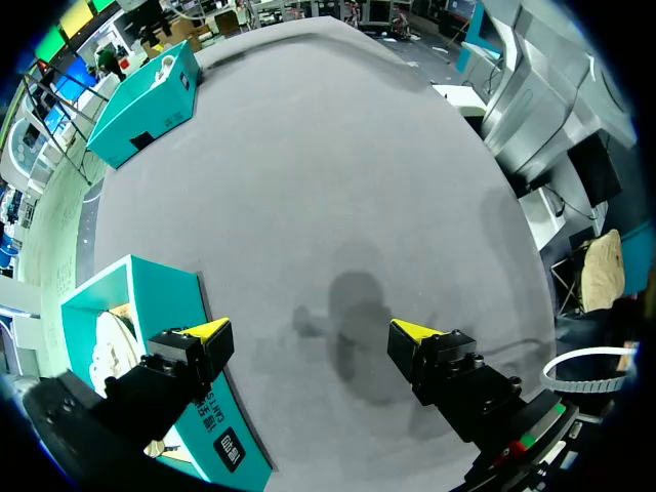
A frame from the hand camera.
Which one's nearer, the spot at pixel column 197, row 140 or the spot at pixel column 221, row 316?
the spot at pixel column 221, row 316

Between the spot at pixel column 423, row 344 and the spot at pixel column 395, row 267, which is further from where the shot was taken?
the spot at pixel column 395, row 267

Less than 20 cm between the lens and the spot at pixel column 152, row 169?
no

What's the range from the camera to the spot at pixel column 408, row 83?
approximately 39.6 cm

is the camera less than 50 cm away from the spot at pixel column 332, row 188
yes

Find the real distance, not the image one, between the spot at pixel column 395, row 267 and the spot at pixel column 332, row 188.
approximately 15.0 cm

